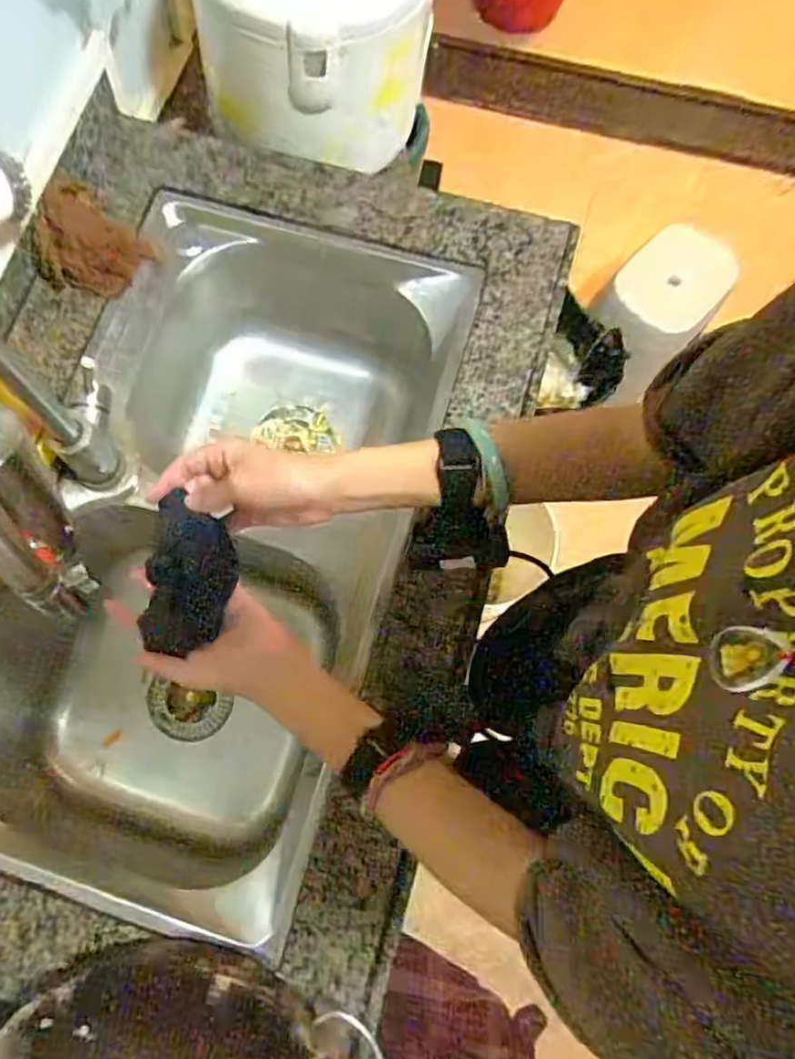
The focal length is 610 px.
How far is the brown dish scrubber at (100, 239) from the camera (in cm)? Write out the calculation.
Opposite edges: (37, 205), (129, 286)
Actual span ≈ 14.2 cm
Span in pixels = sqrt((129 - 37)^2 + (286 - 205)^2) = 123 px
Depth = focal length * actual span / span in pixels = 610 * 14.2 / 123 = 70.4 cm
